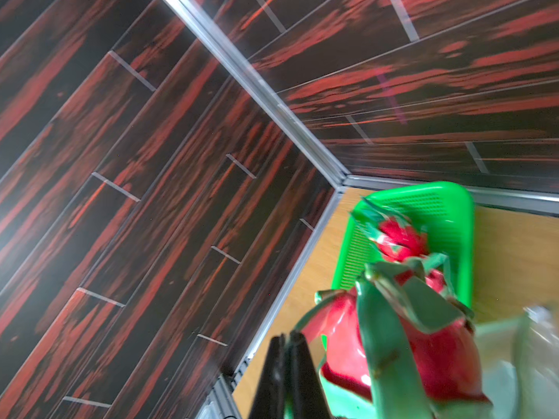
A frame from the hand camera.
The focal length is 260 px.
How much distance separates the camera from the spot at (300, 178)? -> roughly 889 mm
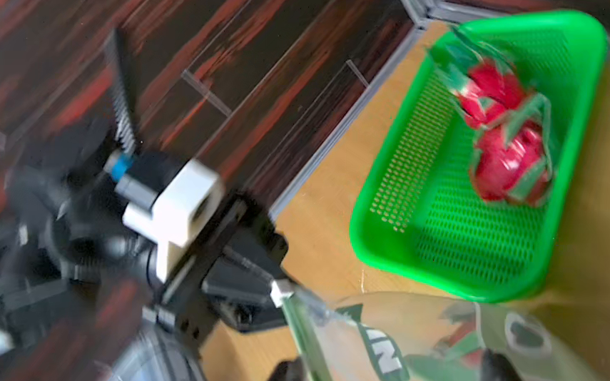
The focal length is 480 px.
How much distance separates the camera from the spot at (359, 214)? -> roughly 644 mm
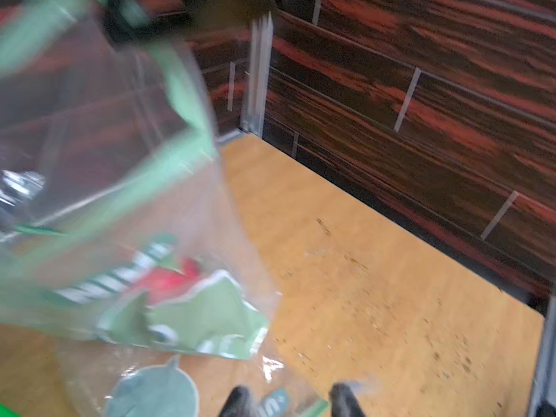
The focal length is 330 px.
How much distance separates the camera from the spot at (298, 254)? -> roughly 573 mm
